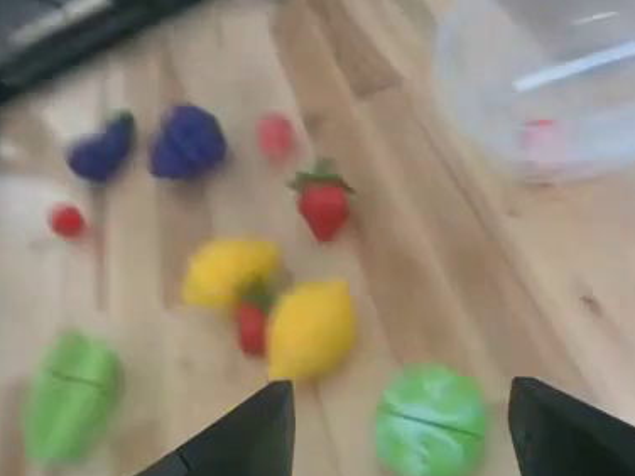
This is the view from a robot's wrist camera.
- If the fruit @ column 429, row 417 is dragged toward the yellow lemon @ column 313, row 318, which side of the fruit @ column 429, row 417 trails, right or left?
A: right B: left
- A
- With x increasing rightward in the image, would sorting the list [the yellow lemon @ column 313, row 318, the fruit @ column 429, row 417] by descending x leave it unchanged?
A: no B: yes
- A
